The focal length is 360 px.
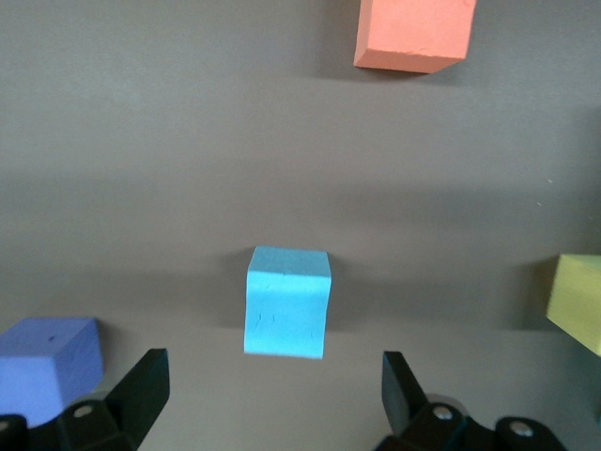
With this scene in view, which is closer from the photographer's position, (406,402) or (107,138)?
(406,402)

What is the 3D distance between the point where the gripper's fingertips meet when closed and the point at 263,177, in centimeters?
16.0

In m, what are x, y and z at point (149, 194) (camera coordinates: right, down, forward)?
(-0.123, -0.026, 0.291)

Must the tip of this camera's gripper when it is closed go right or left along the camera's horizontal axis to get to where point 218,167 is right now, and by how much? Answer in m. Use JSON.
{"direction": "left", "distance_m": 0.056}

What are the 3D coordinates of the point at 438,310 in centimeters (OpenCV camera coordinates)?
(11.9, 7.3, 31.8)

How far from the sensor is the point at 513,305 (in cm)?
31.7

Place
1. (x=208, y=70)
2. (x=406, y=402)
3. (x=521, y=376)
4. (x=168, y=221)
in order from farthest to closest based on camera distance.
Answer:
(x=521, y=376), (x=168, y=221), (x=208, y=70), (x=406, y=402)

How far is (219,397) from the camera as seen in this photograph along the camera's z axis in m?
0.338

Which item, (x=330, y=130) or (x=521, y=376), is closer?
(x=330, y=130)

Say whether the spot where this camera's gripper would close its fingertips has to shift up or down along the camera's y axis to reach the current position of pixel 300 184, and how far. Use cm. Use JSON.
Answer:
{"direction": "up", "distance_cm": 9.3}

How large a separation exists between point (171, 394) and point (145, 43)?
299 mm

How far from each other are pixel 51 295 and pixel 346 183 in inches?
10.63

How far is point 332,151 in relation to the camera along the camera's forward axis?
0.930 ft

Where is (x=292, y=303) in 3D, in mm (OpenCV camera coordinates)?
(-7, 53, 251)

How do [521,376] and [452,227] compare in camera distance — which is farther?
[521,376]

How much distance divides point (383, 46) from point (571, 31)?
0.160m

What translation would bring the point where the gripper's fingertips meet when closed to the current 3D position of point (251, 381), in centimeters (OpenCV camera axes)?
(-3.7, 8.2, 17.0)

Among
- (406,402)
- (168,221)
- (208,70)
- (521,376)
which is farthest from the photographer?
(521,376)

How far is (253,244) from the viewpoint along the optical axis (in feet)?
0.991

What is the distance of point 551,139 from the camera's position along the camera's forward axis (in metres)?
0.282

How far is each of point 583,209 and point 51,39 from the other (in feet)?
1.421

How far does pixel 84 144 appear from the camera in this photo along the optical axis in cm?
28.0

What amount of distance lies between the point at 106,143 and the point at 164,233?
0.082m

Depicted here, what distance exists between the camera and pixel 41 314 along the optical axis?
31.6 cm

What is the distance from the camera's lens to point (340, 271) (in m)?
0.308

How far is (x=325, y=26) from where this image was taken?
0.261 m

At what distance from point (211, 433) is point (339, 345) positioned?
154 millimetres
